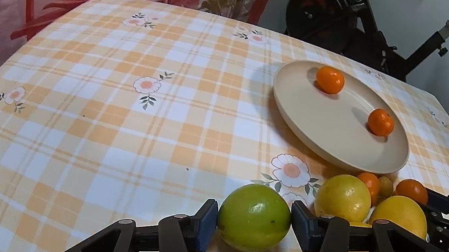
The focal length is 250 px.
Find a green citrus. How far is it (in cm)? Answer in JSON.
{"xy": [254, 222], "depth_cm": 13.5}
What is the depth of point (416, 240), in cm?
7.3
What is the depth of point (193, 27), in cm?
37.1
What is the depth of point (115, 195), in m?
0.167
